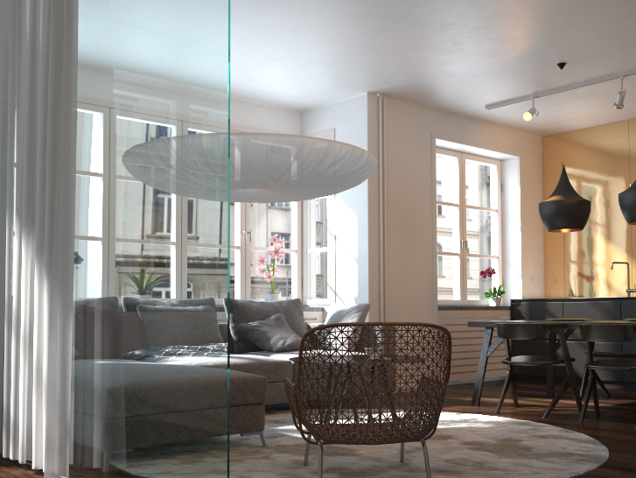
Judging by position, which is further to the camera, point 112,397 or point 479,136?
point 479,136

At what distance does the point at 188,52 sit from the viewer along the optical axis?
2.90 meters

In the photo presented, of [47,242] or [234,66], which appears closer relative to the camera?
[47,242]

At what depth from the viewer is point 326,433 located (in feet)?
11.6

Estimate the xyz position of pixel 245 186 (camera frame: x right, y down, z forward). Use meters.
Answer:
(-0.40, -0.28, 4.26)

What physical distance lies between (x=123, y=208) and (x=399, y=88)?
172 inches

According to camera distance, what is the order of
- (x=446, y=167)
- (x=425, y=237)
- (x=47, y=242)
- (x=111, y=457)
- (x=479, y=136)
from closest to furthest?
(x=111, y=457) < (x=47, y=242) < (x=425, y=237) < (x=479, y=136) < (x=446, y=167)

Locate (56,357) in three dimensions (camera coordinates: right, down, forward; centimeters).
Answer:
(-113, 51, 333)

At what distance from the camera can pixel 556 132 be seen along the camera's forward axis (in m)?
8.86

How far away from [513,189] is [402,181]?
1909 mm

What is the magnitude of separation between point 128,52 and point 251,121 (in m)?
4.25

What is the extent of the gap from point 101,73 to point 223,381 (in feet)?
5.27

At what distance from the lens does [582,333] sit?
5.21 m

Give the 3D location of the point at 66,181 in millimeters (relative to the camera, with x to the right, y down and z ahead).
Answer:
(-1108, -251, 3432)

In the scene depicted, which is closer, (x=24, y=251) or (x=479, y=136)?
(x=24, y=251)

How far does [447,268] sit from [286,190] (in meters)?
49.0

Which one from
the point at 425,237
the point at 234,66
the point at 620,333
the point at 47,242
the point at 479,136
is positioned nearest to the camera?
the point at 47,242

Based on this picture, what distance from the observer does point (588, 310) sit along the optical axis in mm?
7701

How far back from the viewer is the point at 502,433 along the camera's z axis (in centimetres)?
468

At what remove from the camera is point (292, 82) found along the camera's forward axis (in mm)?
6926

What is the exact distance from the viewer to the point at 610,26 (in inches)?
220

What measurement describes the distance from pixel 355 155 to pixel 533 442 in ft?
6.30

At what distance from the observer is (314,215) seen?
1334 inches
